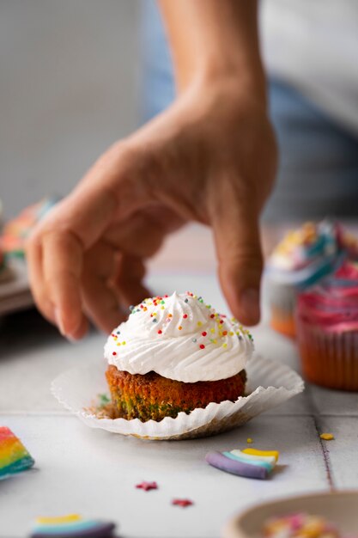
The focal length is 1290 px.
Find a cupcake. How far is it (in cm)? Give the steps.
Location: (175, 357)
Edge pixels: (106, 378), (251, 337)
Size in pixels = √((251 - 106)² + (378 - 337)²) = 151 px
True size ≈ 6.6 cm
Depth = focal length · true size / size in pixels = 1290 · 6.6 / 151 = 56.4 cm
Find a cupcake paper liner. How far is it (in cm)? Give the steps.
Location: (184, 425)
Edge pixels: (63, 405), (302, 389)
Size in pixels = √((302 - 63)² + (405 - 389)²) = 240 px
True size ≈ 10.6 cm
Depth = focal length · true size / size in pixels = 1290 · 10.6 / 240 = 57.0 cm
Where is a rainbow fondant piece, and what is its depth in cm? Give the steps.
Location: (245, 462)
Edge pixels: (205, 459), (275, 464)
Size in pixels = √((275 - 205)² + (464 - 459)²) = 70 px
True size ≈ 2.8 cm
Depth = focal length · true size / size in pixels = 1290 · 2.8 / 70 = 51.6 cm
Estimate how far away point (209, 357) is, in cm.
55.9
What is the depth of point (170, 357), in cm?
55.9
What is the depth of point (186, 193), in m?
0.698
